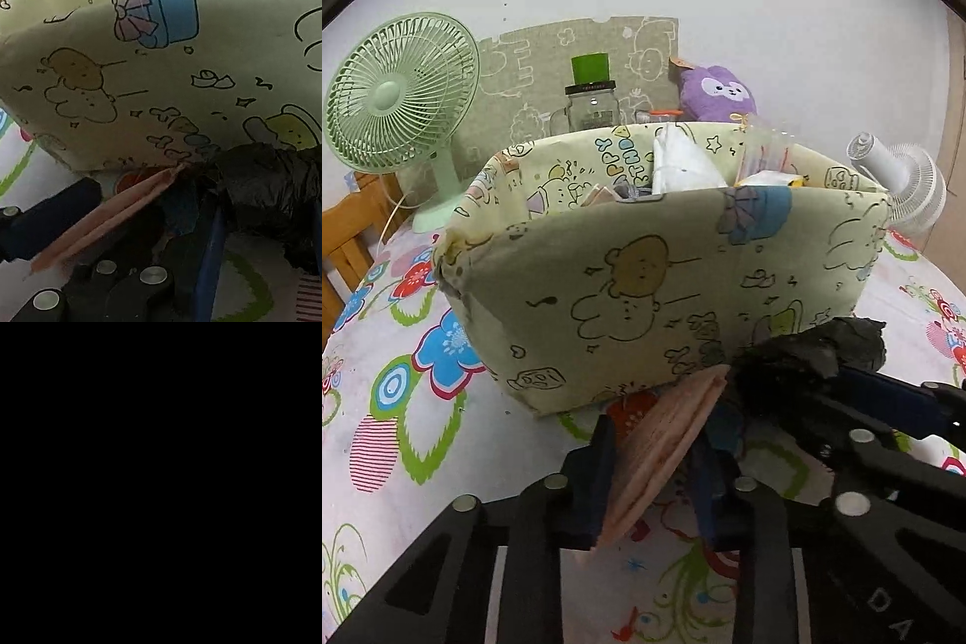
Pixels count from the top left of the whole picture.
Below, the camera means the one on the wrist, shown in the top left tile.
**Checking: how far is the point at (x=202, y=105) from my camera right now?**
13.2 cm

**Compute the depth of the cartoon-print bin at pixel (x=243, y=56) in camera coordinates.**
10.6 cm

**Depth of the point at (x=147, y=161) from the viewer?**
17.8 cm

**Which is nearer to us in this shot, the point at (x=160, y=188) or the point at (x=49, y=172)?**
the point at (x=160, y=188)

**What's the distance to the point at (x=205, y=116) from the camera position?**
13.8 cm

**Which is closest to the camera between the point at (x=4, y=276) and the point at (x=320, y=89)?**
the point at (x=320, y=89)

**Let me check the distance from the point at (x=49, y=172) to the cartoon-print bin at pixel (x=243, y=56).**
16.1 cm

